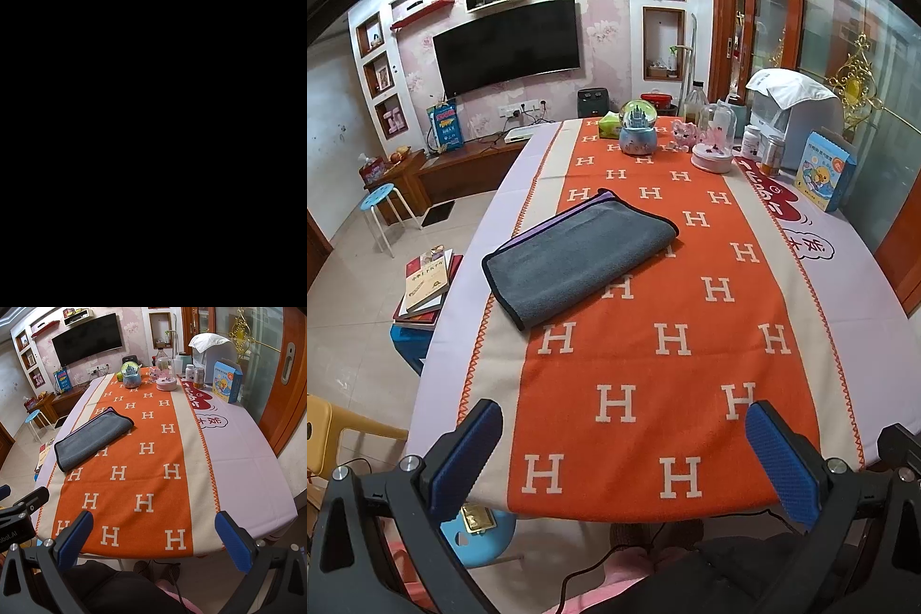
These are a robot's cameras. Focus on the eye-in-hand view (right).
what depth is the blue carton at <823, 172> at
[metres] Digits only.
0.509

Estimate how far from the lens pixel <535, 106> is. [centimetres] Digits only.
185.5

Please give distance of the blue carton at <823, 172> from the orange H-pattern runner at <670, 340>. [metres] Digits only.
0.586

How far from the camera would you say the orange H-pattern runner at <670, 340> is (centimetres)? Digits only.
36.9

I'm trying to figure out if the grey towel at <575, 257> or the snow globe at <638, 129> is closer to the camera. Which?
grey towel

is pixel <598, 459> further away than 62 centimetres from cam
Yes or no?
No.

